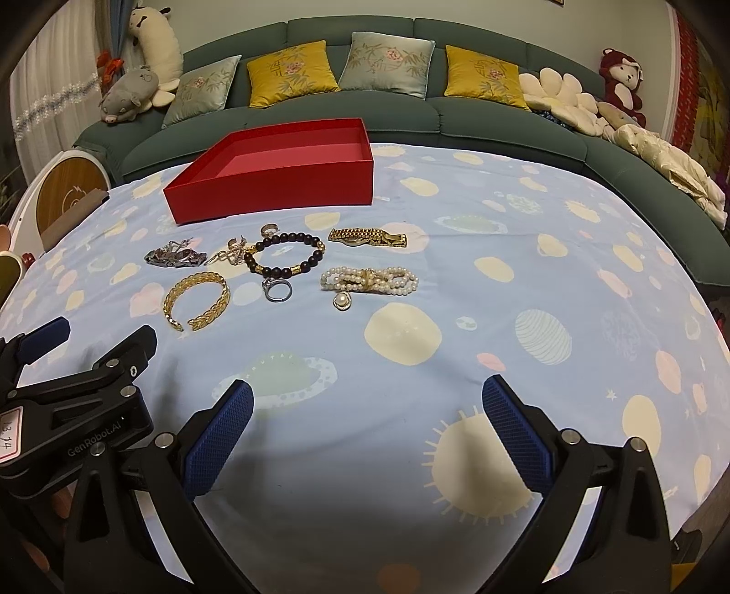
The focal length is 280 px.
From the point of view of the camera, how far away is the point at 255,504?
0.100m

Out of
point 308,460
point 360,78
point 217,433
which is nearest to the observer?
point 217,433

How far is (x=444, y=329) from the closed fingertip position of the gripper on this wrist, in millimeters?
68

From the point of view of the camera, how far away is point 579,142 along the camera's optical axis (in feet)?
2.624

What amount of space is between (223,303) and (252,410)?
111 millimetres

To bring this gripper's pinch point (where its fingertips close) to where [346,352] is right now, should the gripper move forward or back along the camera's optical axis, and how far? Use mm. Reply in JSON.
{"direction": "forward", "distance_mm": 35}

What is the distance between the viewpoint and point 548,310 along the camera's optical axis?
0.595ft

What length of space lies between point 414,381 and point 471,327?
0.181 feet

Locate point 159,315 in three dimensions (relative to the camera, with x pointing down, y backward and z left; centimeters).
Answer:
(1.6, -18.3, 16.7)

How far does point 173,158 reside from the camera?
0.838m

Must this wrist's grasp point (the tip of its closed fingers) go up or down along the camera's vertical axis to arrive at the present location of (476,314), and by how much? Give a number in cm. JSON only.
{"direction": "up", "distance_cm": 2.4}

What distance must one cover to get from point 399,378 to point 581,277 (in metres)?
0.203

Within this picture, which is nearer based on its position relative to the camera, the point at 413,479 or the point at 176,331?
the point at 413,479

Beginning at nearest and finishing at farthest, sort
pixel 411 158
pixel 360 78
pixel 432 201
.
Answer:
pixel 432 201 < pixel 411 158 < pixel 360 78

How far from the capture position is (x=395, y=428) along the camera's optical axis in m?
0.131

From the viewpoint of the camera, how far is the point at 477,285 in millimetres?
201

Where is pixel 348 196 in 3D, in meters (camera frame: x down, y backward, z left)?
(-0.103, -0.276, 0.017)

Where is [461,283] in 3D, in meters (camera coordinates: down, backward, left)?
(-0.009, -0.202, -0.072)

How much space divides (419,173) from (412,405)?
12.06 inches

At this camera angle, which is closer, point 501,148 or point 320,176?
point 320,176

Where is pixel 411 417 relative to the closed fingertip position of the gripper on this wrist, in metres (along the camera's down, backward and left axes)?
(0.026, -0.006, -0.023)

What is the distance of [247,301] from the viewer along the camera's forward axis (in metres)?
0.194

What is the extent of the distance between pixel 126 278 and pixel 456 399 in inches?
12.55

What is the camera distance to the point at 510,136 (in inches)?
31.83

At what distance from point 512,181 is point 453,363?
327 mm

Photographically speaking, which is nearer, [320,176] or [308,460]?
[308,460]

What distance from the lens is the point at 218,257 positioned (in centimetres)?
23.1
